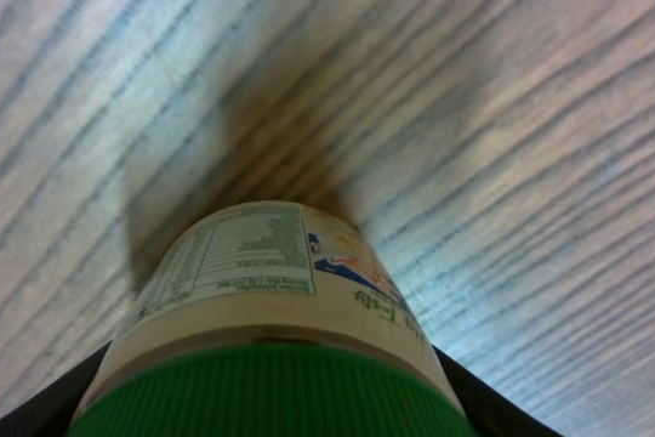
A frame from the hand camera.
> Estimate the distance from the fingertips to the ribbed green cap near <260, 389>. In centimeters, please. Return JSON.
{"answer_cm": 4.5}
